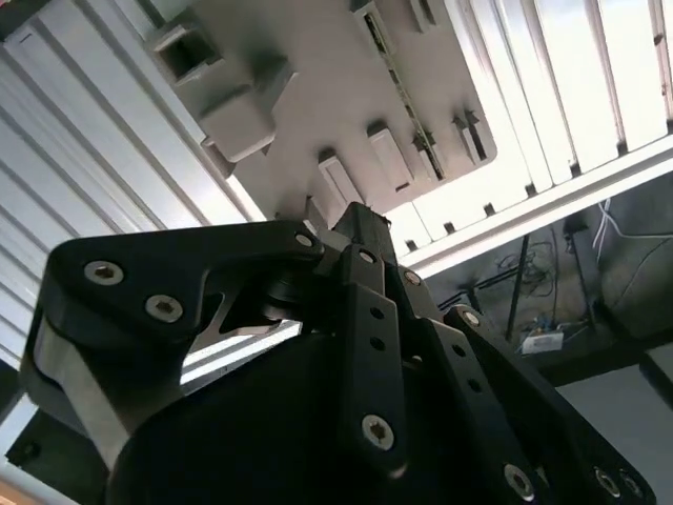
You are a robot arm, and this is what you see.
Prompt: Tell me which of the spot at pixel <567, 82> and the spot at pixel <626, 382> is more distant from the lens.
Response: the spot at pixel <626, 382>

Prompt: Tell me the distance from the viewpoint to the spot at pixel <116, 361>.
Response: 0.072 m

Prompt: More than 0.2 m between the camera and the spot at pixel <487, 194>? (yes/no)
Response: yes

Prompt: How far is the spot at pixel <116, 361> away from the spot at pixel <174, 59>?
Response: 0.273 m

Prompt: Give me the range from the camera to the spot at pixel <509, 79>.
Response: 0.325 m

Prompt: How far from the camera would you say the spot at pixel <174, 59> is?
Response: 0.287 m

